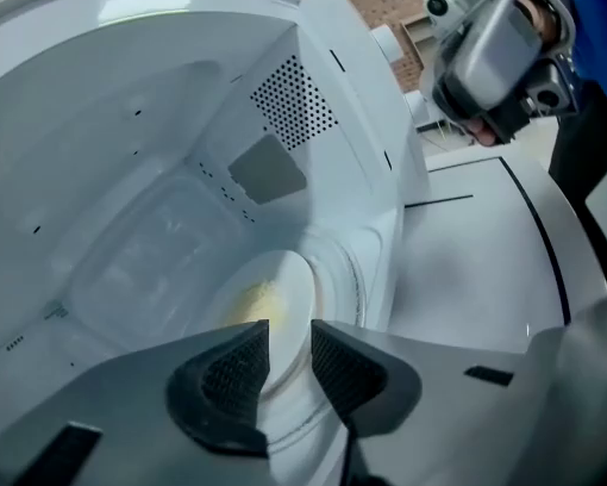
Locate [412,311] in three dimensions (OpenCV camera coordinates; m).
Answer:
(0.096, 0.060, 0.142)

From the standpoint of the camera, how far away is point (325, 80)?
0.100m

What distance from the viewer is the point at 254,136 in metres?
0.162

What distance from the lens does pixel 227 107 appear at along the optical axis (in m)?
0.142

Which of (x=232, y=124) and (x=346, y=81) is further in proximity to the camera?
(x=232, y=124)

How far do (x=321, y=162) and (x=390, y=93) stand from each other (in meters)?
0.091

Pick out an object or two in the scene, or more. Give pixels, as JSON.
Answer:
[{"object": "microwave", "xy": [123, 159]}]

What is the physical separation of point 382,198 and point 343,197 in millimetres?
39

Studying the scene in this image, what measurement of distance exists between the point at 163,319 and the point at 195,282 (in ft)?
0.241

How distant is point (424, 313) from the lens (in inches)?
5.29

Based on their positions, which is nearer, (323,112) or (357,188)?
(323,112)

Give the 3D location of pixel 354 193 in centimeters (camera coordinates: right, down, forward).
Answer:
(5.0, -4.8, 17.0)

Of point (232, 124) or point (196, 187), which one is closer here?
point (232, 124)

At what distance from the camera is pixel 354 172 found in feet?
0.505

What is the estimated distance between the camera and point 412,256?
0.176 metres

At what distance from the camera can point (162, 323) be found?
20.2 cm

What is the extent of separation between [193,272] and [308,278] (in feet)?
0.670

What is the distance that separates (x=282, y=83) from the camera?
11.1 cm
